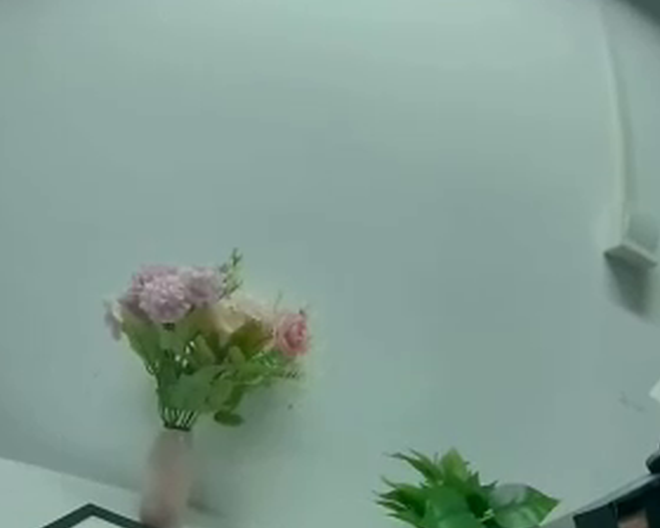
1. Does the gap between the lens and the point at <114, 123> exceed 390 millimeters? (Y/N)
Y
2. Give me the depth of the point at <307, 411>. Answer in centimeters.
around 45.3 centimeters
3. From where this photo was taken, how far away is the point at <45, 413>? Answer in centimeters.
around 43.8 centimeters
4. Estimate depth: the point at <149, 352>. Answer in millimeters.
around 352 millimeters
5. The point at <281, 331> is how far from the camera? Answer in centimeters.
around 35.1 centimeters
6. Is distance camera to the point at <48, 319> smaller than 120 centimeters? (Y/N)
Y
